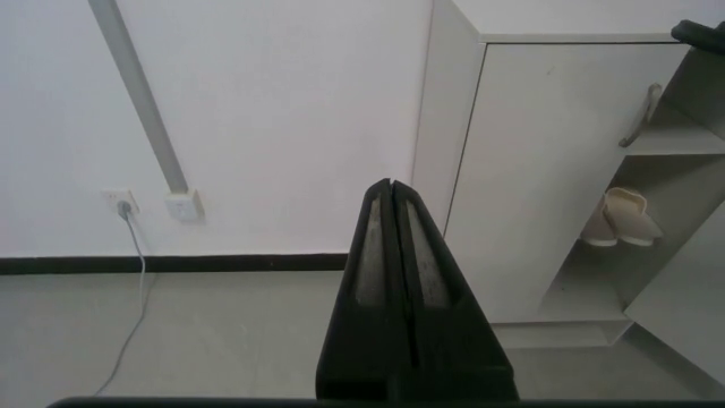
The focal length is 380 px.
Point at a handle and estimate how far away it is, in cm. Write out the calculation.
Location: (650, 103)
Endpoints: (626, 146), (658, 85)
Size in pixels = sqrt((658 - 626)**2 + (146 - 85)**2) = 69 px
Real size ~ 7.6 cm
Distance = focal length * real size / size in pixels = 380 * 7.6 / 69 = 41.9 cm
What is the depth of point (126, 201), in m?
0.830
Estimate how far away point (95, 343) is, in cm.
85.7
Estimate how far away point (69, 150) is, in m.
0.739
